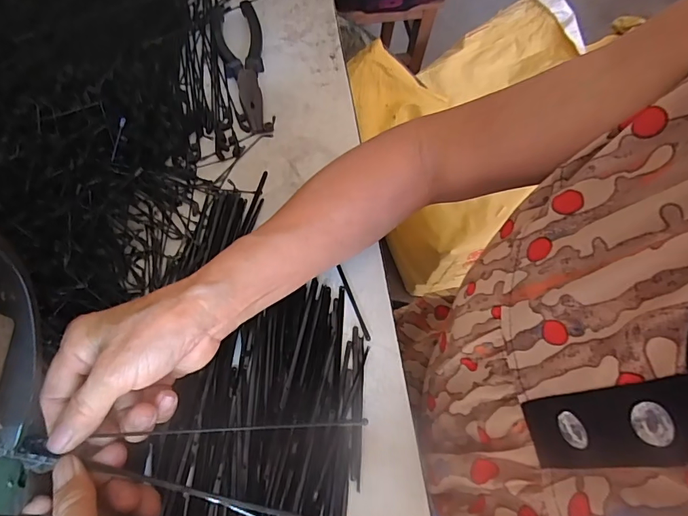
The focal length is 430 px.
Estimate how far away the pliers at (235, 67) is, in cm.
46.2
